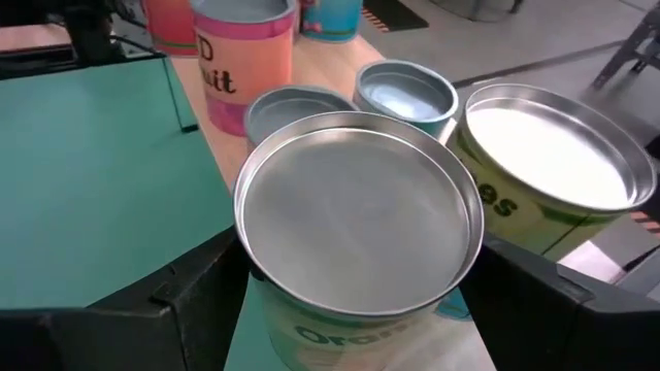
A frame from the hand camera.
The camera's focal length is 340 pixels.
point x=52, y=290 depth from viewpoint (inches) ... 11.6
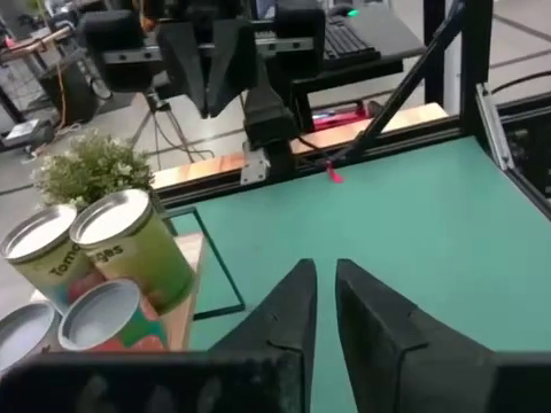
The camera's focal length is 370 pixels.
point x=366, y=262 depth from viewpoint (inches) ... 20.3
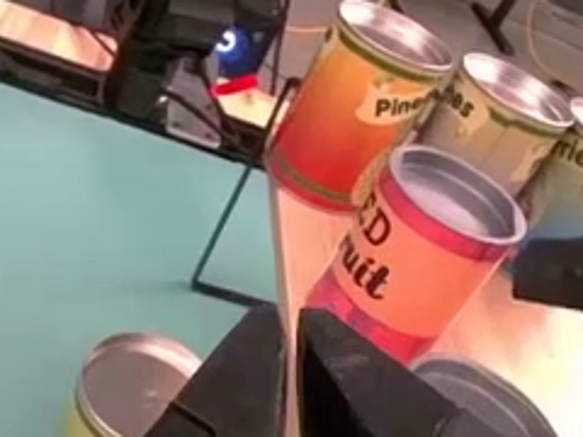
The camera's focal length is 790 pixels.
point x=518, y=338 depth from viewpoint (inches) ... 16.8
